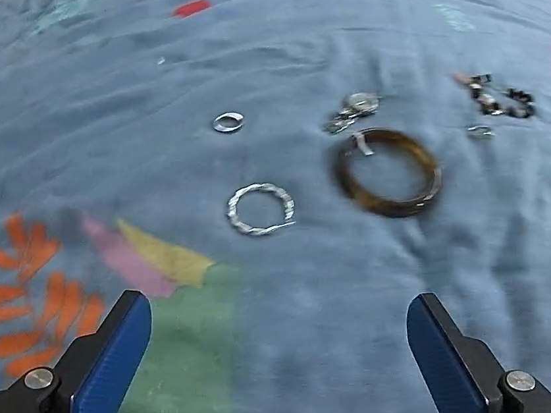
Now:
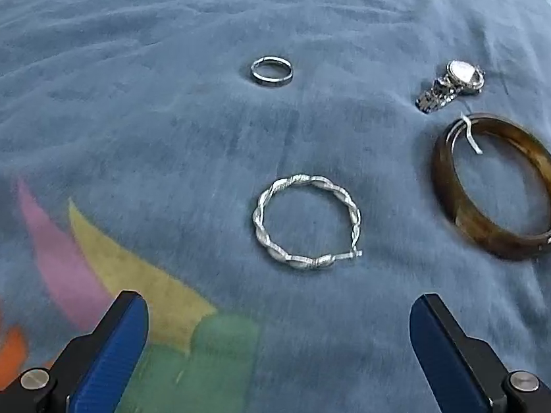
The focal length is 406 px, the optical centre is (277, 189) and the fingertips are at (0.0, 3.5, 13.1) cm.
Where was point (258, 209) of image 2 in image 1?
[230, 207]
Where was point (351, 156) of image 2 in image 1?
[283, 169]
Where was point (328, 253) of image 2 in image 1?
[274, 225]
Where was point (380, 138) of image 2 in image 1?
[300, 156]
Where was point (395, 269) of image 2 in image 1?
[314, 229]
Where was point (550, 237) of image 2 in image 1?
[420, 200]
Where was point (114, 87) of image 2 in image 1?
[129, 146]
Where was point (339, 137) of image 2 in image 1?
[274, 158]
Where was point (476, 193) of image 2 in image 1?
[367, 180]
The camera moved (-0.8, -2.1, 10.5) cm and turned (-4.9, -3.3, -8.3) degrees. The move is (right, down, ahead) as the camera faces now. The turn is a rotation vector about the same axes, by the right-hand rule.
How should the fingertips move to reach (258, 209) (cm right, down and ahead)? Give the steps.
In image 1: (230, 207)
Lens distortion: small
Without the rotation = (230, 207) rotated by (4.9, 3.3, 8.3) degrees = (254, 167)
Parallax in y = 167 − 209 = -42 px
Pixels from centre = 167 − 189 = -22 px
Depth = (focal length × move down − pixels from centre × move ahead) ÷ parallax = (406 × (-2.1) − (-22) × 10.5) ÷ (-42) = (-852.6 − (-231)) ÷ (-42) = -621.6 ÷ (-42) = 14.8 cm
Right of the camera = (x − centre x) × depth ÷ focal length = (258 − 277) × 14.8 ÷ 406 = -0.7 cm
Down from the camera = (y − centre y) × depth ÷ focal length = (209 − 189) × 14.8 ÷ 406 = 0.7 cm
From the fingertips = (right, down, depth) − fingertips = (-0.7, 0.7, 14.8) − (0.0, 3.5, 13.1) = (-0.7, -2.8, 1.7) cm
Is that point where the fingertips would close? no
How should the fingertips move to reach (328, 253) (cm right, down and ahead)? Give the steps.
In image 1: (274, 225)
Lens distortion: small
Without the rotation = (274, 225) rotated by (4.9, 3.3, 8.3) degrees = (295, 191)
Parallax in y = 191 − 253 = -62 px
Pixels from centre = 191 − 189 = 2 px
Depth = (focal length × move down − pixels from centre × move ahead) ÷ parallax = (406 × (-2.1) − 2 × 10.5) ÷ (-62) = (-852.6 − 21) ÷ (-62) = -873.6 ÷ (-62) = 14.1 cm
Right of the camera = (x − centre x) × depth ÷ focal length = (328 − 277) × 14.1 ÷ 406 = 1.8 cm
Down from the camera = (y − centre y) × depth ÷ focal length = (253 − 189) × 14.1 ÷ 406 = 2.2 cm
From the fingertips = (right, down, depth) − fingertips = (1.8, 2.2, 14.1) − (0.0, 3.5, 13.1) = (1.8, -1.3, 1.0) cm
Is that point where the fingertips would close? maybe
